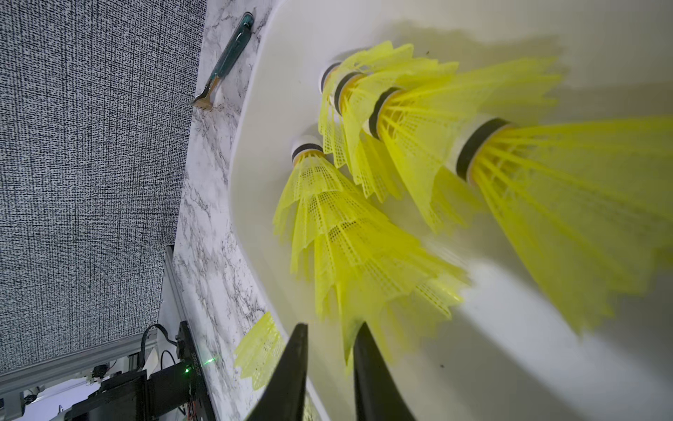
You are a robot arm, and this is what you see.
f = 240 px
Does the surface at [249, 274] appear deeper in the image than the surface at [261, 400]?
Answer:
yes
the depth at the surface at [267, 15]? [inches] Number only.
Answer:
10.5
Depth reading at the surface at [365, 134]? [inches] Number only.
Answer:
4.9
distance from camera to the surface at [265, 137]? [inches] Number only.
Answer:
6.8
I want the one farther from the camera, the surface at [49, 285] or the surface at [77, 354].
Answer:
surface at [77, 354]
